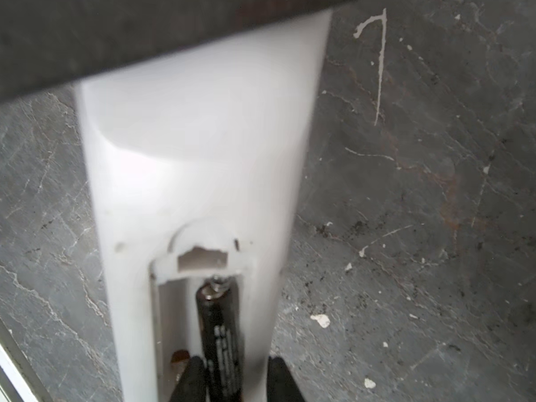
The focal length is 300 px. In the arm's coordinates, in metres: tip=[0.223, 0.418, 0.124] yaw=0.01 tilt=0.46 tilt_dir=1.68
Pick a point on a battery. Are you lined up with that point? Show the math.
Battery: at (219, 290)
Where the gripper would land: (234, 370)
Error right in the image ≈ -0.003 m
Error up in the image ≈ 0.029 m
Image right, in the arm's axes = (cos(yaw), sin(yaw)) = (cos(0.01), sin(0.01)) = (1.000, 0.010)
Image up, in the arm's axes = (-sin(yaw), cos(yaw)) = (-0.010, 1.000)
Move = error right × image right + error up × image up = -0.003 × (1.000, 0.010) + 0.029 × (-0.010, 1.000) = (-0.003, 0.029) m
New position = tip + move = (0.223, 0.418) + (-0.003, 0.029) = (0.220, 0.447) m
Length of the move = √((-0.003)² + 0.029²) = 0.029 m
Lined up (within 0.02 m)? 0.029 ≥ 0.02, so no
